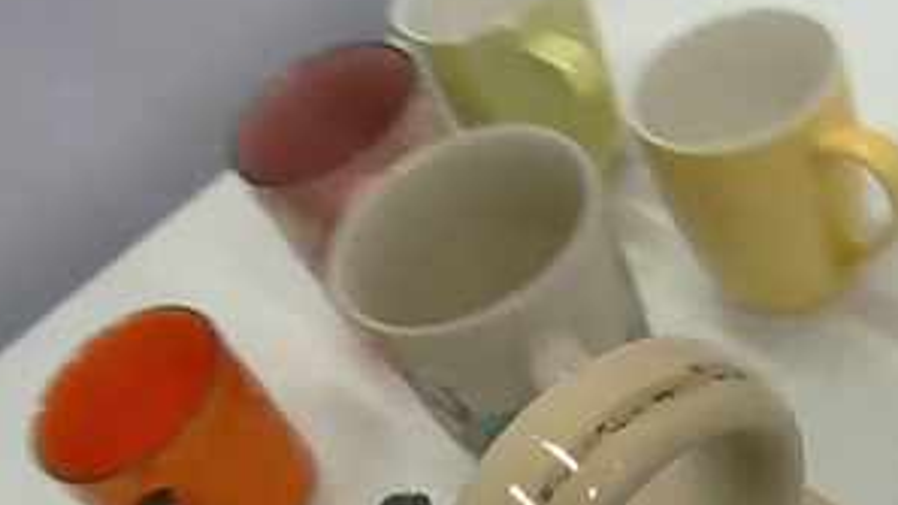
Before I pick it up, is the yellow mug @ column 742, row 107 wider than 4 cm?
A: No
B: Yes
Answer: B
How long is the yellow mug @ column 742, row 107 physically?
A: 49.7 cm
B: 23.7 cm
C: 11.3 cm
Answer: C
